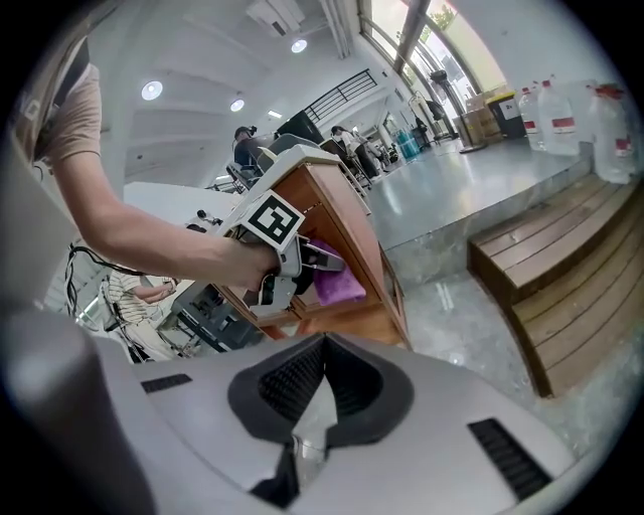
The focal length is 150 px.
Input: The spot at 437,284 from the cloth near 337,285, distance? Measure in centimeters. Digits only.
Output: 71.5
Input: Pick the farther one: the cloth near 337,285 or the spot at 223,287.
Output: spot at 223,287
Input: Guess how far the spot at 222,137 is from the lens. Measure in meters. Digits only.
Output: 4.087
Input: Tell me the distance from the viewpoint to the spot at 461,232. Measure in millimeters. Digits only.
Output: 556
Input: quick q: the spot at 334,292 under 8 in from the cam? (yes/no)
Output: No
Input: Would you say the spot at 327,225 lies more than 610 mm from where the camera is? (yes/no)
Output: No
